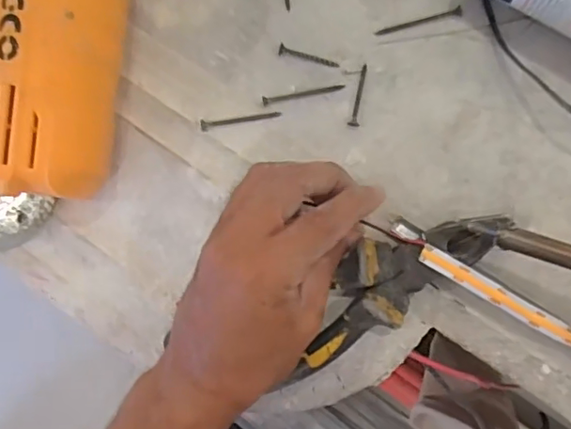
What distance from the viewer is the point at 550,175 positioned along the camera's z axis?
304mm

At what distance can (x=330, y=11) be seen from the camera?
0.319 meters

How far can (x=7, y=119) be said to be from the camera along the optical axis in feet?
0.895

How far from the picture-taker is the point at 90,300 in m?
0.337

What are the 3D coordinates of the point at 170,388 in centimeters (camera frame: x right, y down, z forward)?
(-5.6, 8.4, 26.7)

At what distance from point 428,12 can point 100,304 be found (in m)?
0.259

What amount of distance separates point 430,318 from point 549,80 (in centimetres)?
14.8

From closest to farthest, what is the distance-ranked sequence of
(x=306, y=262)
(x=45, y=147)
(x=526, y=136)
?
(x=306, y=262)
(x=45, y=147)
(x=526, y=136)

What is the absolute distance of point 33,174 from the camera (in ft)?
0.901

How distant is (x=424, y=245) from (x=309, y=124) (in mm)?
96

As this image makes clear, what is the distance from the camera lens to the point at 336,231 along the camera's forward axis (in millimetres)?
255

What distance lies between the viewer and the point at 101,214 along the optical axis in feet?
1.122

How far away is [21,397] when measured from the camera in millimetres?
1826

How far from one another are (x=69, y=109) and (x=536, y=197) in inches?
10.03

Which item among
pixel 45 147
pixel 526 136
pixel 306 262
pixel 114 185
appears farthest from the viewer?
pixel 114 185

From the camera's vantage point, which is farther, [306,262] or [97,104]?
[97,104]

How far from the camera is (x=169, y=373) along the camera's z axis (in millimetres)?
270

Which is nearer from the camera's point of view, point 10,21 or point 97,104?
point 10,21

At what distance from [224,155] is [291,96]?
0.173 feet

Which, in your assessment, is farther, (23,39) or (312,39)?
(312,39)

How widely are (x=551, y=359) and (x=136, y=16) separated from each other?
1.030ft

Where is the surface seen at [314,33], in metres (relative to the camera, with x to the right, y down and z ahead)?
(0.017, -0.105, 0.320)

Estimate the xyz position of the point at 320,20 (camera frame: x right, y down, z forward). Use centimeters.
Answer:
(2.0, -11.3, 32.0)
